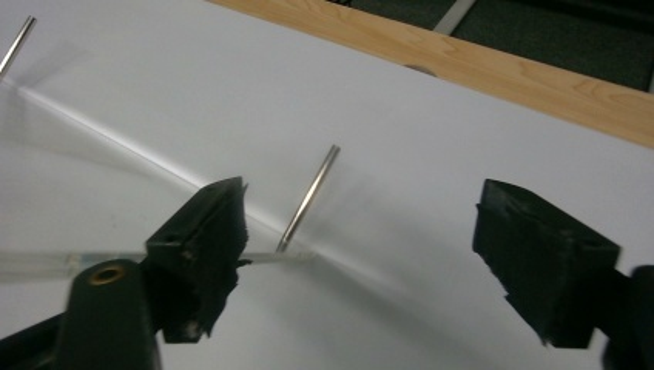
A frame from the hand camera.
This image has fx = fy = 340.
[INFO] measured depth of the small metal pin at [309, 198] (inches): 9.1
